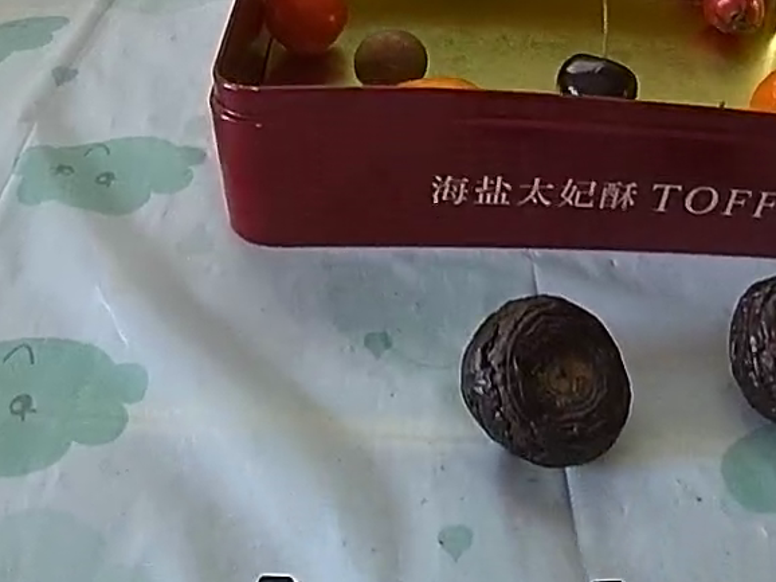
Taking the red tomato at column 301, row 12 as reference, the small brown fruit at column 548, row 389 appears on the right side in the photo.
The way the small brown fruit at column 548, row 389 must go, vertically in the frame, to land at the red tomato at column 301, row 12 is up.
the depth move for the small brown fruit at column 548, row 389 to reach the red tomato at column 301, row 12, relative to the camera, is farther
